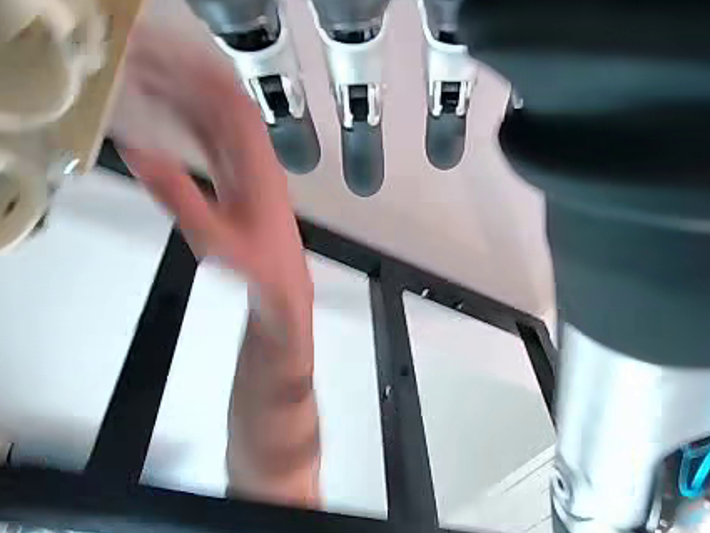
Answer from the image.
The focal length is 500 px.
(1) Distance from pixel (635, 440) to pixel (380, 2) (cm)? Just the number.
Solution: 10.0
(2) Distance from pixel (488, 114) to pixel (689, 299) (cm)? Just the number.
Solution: 34.7
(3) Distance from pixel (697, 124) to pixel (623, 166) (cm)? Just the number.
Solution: 0.7
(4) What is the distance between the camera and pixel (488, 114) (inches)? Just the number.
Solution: 15.3
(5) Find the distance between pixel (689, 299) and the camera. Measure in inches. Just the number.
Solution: 2.8
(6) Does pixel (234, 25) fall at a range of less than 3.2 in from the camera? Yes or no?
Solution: no
